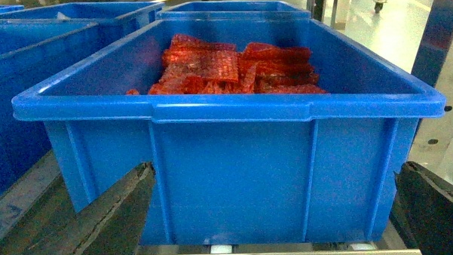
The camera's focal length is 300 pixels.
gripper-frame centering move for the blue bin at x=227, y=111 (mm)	left by 25, down by 50
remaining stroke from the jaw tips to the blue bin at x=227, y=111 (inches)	4.6
